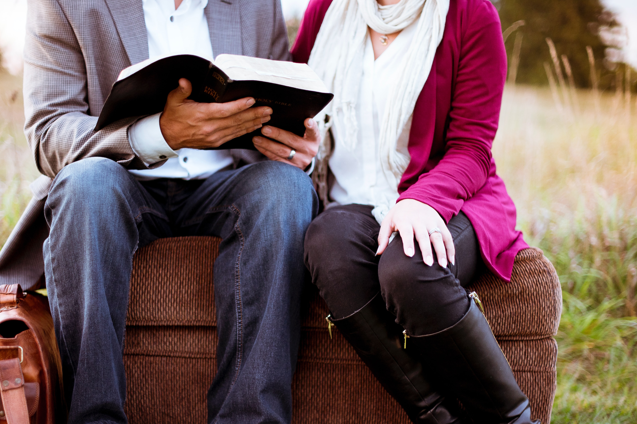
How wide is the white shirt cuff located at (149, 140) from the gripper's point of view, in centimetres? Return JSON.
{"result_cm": 7}
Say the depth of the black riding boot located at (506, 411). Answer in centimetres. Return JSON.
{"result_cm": 129}
